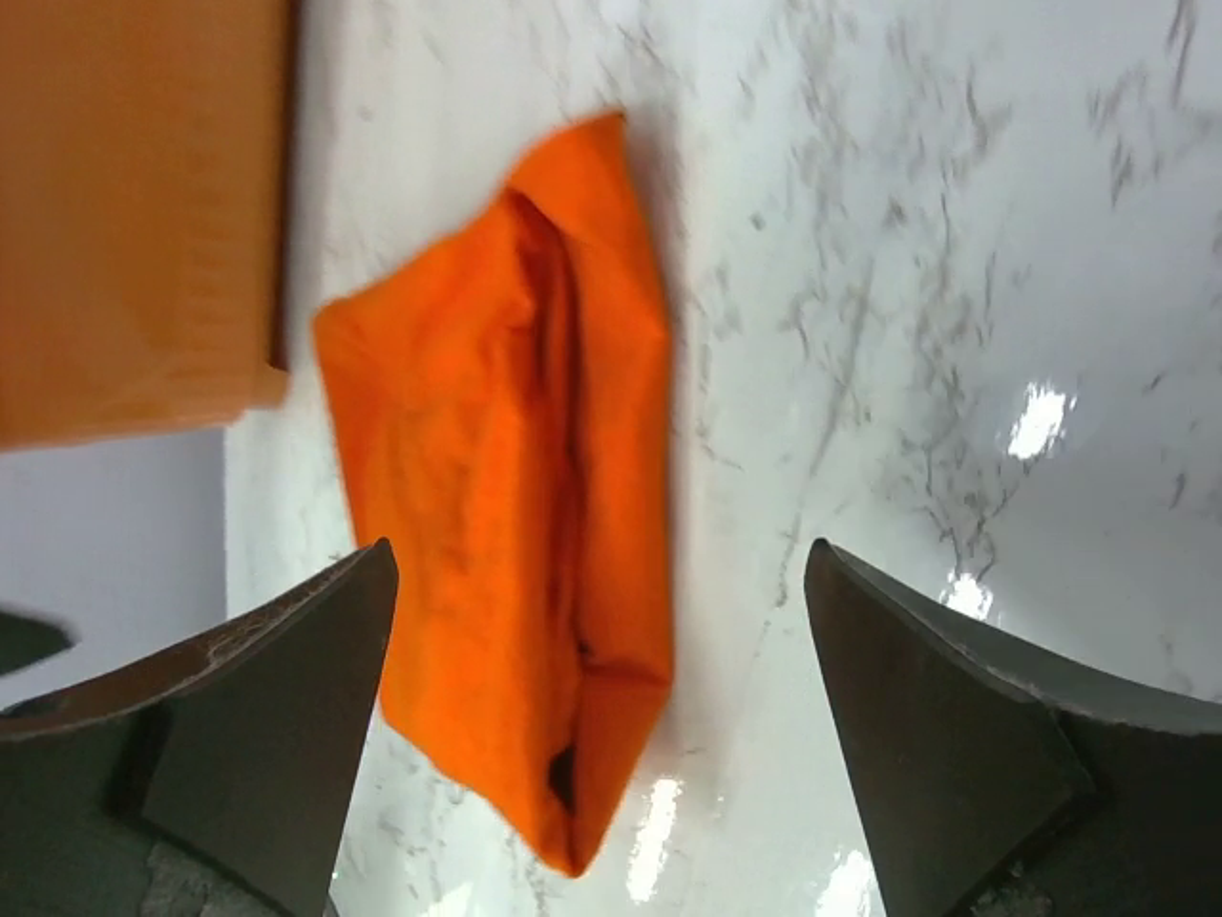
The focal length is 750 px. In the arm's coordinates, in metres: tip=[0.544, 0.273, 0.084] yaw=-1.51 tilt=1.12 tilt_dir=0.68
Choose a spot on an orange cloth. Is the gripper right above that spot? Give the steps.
Orange cloth: at (499, 373)
Where the gripper would land: (783, 535)
Offset right in the picture ≈ -0.077 m
Offset up in the picture ≈ 0.044 m
Picture right, in the arm's axes = (cos(yaw), sin(yaw)) = (cos(-1.51), sin(-1.51)) = (0.061, -0.998)
Picture up, in the arm's axes = (-sin(yaw), cos(yaw)) = (0.998, 0.061)
Move = offset right · picture right + offset up · picture up = -0.077 · (0.061, -0.998) + 0.044 · (0.998, 0.061) = (0.039, 0.080) m
New position = tip + move = (0.544, 0.273) + (0.039, 0.080) = (0.583, 0.353) m
Length of the move = √(0.039² + 0.080²) = 0.089 m
Lined up (within 0.02 m)? 0.089 ≥ 0.02, so no
